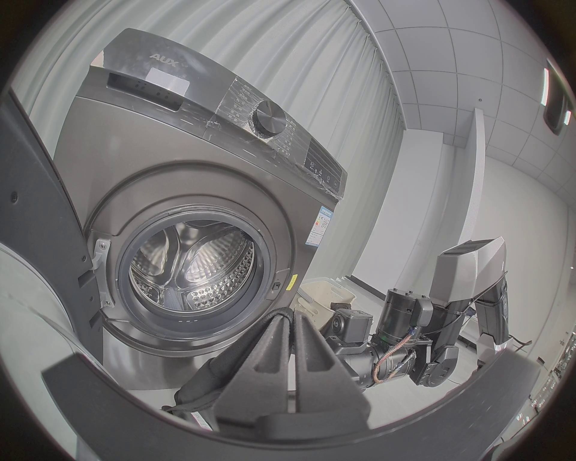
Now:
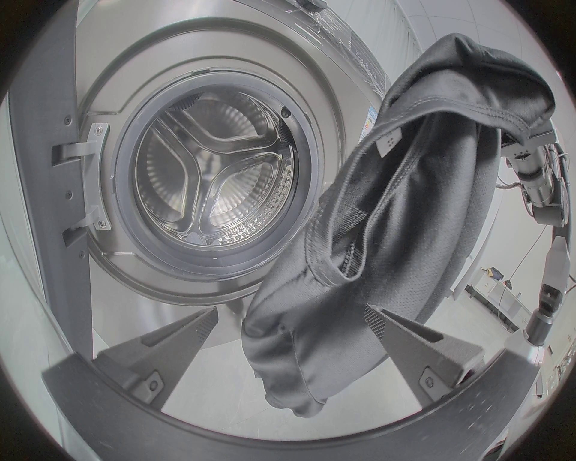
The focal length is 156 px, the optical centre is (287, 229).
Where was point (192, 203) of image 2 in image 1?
[172, 263]
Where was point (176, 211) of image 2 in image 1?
[157, 267]
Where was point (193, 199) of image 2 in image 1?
[173, 260]
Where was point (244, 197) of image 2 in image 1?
[214, 260]
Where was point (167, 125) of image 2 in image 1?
hidden
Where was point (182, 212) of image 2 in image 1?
[162, 268]
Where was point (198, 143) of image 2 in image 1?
hidden
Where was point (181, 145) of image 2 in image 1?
hidden
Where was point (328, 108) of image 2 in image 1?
[280, 220]
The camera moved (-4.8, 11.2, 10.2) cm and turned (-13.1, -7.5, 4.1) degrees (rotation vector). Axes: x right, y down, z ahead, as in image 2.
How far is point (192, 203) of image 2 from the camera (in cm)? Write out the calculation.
Same point in image 1: (172, 263)
Lens distortion: too large to triangulate
Estimated depth ≈ 43.8 cm
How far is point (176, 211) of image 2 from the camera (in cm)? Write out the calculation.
Same point in image 1: (157, 267)
Lens distortion: too large to triangulate
Estimated depth ≈ 42.5 cm
